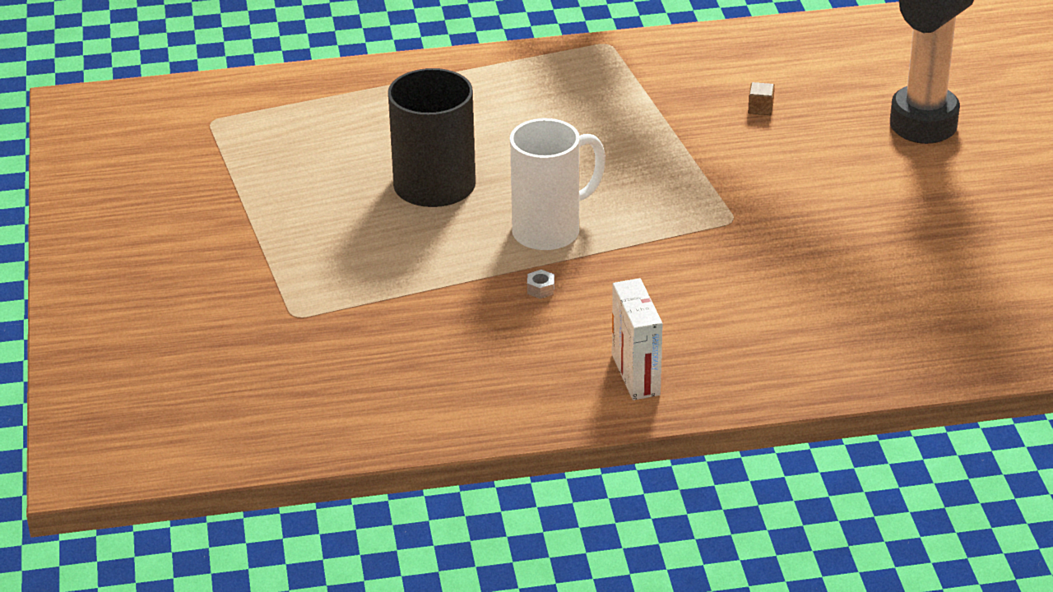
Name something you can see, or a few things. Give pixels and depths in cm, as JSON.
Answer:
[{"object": "box", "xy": [637, 339], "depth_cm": 209.6}, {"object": "mug", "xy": [549, 182], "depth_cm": 227.2}]

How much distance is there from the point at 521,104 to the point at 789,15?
1.174ft

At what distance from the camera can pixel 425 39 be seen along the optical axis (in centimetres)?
441.7

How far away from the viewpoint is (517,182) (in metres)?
2.29

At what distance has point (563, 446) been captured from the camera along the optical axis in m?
2.09

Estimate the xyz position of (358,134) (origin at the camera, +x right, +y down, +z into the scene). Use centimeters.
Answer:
(-18.1, -17.3, 249.1)

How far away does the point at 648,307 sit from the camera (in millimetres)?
2109

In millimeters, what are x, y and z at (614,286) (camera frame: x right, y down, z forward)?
(81, -9, 2135)

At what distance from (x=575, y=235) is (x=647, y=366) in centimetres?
25.6

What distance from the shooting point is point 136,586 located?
3.27 meters

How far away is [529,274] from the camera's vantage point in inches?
89.41

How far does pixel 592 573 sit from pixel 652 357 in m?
1.22

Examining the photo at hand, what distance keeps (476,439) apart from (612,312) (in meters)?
0.18

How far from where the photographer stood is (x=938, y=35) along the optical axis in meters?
2.40

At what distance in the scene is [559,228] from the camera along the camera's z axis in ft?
7.58

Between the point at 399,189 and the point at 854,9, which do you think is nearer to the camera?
the point at 399,189

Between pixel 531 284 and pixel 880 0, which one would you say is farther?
pixel 880 0
